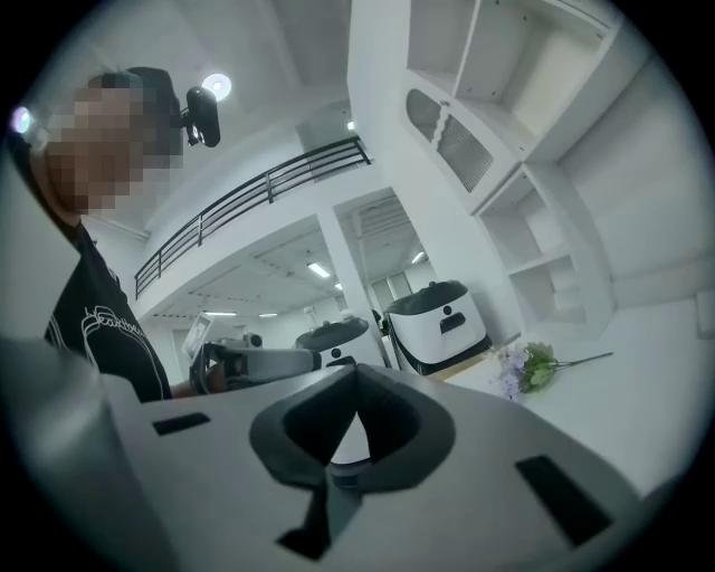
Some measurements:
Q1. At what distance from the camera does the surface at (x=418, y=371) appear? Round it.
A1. 35in

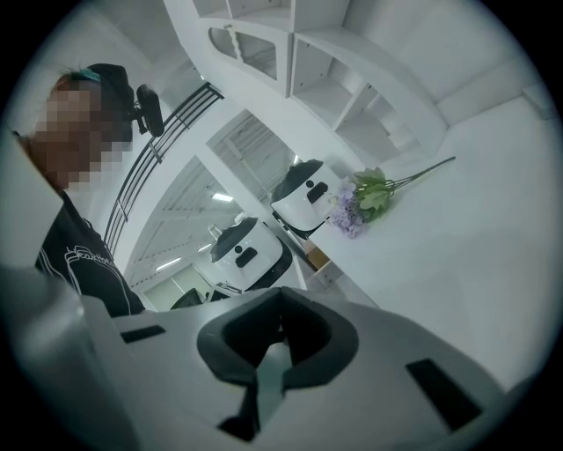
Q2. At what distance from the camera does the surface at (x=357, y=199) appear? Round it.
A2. 10in

